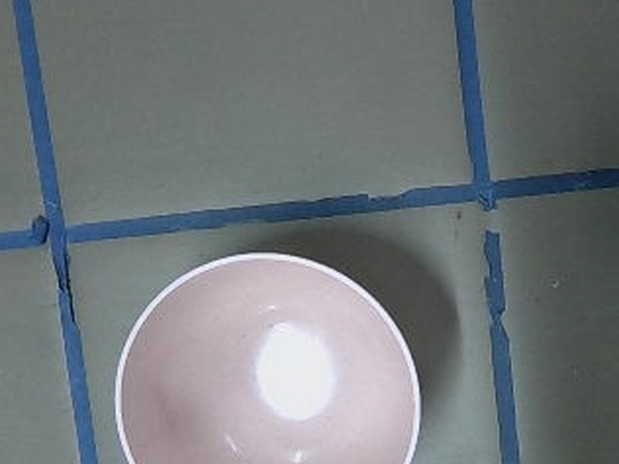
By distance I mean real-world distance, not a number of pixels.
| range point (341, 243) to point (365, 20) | 0.120 meters. |
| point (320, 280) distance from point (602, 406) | 0.169 meters. |
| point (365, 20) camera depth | 0.487 meters. |
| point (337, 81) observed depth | 0.492 meters. |
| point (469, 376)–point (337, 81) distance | 0.176 meters. |
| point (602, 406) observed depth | 0.475 meters. |
